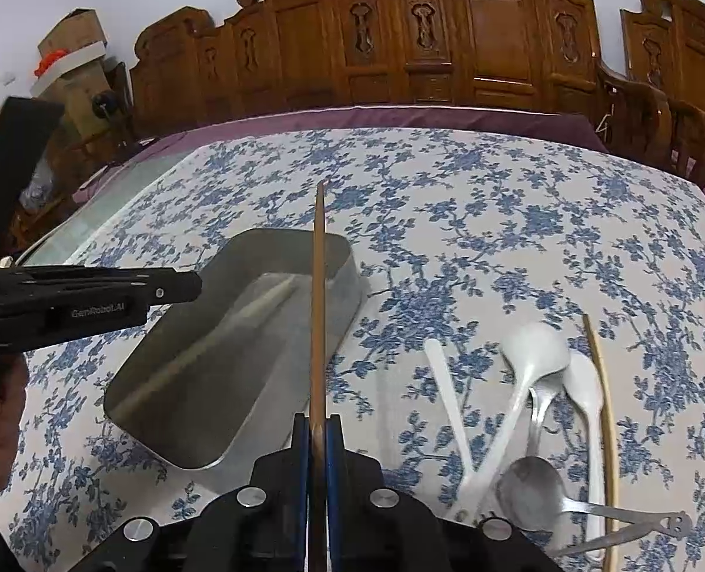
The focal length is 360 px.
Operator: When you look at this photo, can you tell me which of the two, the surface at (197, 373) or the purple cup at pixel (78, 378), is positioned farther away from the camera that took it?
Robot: I don't see a purple cup.
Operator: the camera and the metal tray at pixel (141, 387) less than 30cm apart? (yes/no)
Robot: yes
